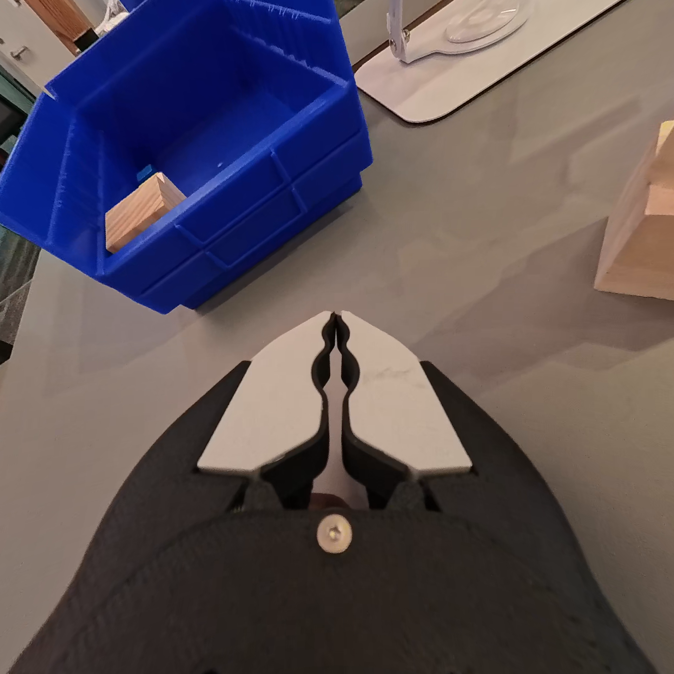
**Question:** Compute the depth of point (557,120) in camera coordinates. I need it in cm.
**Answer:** 19.9 centimetres

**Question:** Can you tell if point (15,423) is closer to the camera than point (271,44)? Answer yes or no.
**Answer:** No

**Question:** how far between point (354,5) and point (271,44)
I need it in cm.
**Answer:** 359.5 centimetres

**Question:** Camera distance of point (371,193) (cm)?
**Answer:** 23.8 centimetres

